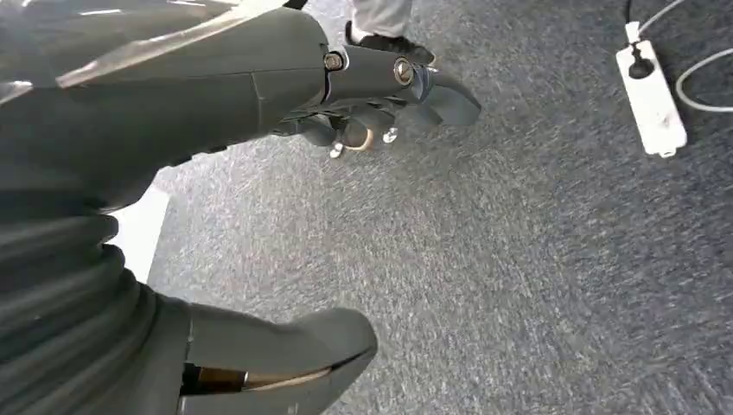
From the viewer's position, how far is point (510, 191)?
714 mm

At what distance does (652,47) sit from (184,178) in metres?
1.808

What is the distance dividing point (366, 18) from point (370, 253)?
0.586 meters

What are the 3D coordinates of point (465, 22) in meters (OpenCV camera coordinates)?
(0.251, -0.512, 1.004)

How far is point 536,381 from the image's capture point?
55.1cm

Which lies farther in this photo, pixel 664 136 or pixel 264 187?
pixel 264 187

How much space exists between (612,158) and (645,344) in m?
0.302

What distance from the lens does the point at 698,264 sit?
501mm

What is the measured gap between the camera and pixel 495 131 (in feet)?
2.611

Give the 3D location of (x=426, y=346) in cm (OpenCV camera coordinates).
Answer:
(9.8, 25.1, 68.0)

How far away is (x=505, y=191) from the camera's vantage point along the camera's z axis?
72.1cm

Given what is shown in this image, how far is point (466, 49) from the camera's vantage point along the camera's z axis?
0.958 metres

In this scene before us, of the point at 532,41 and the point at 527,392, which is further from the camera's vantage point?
the point at 532,41

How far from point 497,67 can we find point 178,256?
4.389ft

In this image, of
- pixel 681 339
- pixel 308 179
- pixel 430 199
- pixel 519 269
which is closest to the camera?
pixel 681 339

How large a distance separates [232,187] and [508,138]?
3.469 feet

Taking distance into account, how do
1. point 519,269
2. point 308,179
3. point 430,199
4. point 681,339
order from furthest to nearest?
point 308,179, point 430,199, point 519,269, point 681,339

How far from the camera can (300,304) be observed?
0.937 metres

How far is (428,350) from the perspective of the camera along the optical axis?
674 millimetres

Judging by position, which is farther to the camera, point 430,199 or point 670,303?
point 430,199

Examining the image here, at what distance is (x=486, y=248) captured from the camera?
695 mm

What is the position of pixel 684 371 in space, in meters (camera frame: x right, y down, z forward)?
(0.395, 0.206, 0.465)

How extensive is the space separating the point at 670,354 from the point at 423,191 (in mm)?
512
